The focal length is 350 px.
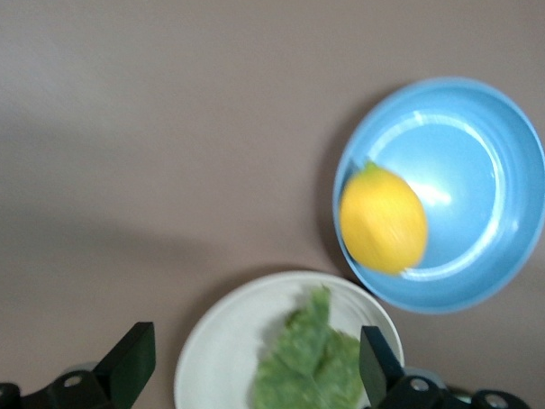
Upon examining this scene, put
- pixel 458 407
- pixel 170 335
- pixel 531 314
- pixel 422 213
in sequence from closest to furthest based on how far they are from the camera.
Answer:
pixel 458 407 < pixel 422 213 < pixel 170 335 < pixel 531 314

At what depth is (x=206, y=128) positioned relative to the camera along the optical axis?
281 mm

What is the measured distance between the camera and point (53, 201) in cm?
27.2

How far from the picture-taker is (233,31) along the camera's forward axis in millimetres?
275

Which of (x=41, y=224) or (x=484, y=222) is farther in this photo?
(x=484, y=222)

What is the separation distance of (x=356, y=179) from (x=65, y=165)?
222mm

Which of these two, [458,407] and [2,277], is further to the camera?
[2,277]

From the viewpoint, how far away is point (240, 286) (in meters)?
0.300

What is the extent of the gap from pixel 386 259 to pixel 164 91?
211 millimetres

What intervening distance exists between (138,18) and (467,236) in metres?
0.330

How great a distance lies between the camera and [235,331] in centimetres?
29.4

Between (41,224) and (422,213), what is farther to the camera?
(41,224)

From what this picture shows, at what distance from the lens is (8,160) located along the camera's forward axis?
0.265 m

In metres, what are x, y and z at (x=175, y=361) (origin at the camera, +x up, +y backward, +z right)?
(-0.136, -0.301, -0.084)

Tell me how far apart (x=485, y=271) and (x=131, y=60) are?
346mm

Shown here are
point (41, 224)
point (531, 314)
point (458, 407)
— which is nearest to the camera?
point (458, 407)

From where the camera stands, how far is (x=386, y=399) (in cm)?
9.9

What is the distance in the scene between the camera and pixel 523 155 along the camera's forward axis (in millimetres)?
297

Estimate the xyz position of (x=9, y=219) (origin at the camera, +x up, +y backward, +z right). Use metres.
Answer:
(-0.011, -0.269, -0.201)

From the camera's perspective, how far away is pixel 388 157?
0.964 feet

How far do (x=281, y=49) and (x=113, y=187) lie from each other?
0.567ft

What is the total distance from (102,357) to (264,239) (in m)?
0.168

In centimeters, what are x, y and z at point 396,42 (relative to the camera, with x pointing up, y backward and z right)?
(13.7, -29.3, 10.5)
